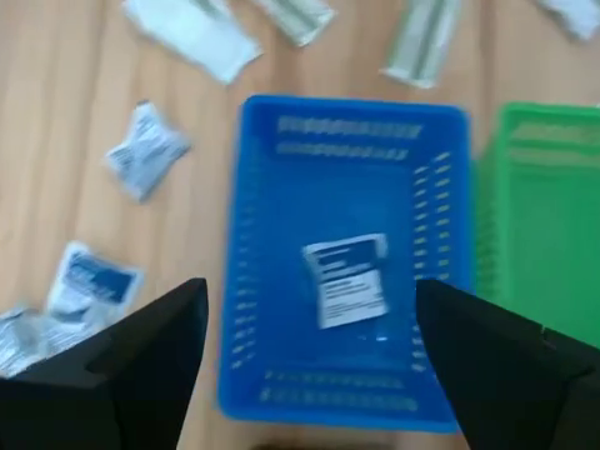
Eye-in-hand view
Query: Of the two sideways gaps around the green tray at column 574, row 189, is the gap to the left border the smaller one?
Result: No
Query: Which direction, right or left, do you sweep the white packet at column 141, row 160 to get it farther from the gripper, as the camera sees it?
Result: Left
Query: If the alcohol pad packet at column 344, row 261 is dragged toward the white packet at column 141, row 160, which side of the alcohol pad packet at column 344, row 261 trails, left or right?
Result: Right
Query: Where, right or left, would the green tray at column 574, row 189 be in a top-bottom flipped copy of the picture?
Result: Right
